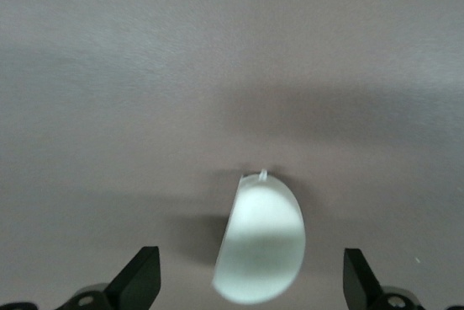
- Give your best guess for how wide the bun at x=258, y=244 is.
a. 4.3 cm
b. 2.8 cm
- a.
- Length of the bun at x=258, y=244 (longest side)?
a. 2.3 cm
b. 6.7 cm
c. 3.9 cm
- b.
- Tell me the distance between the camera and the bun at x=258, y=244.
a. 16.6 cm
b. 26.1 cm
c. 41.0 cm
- a.
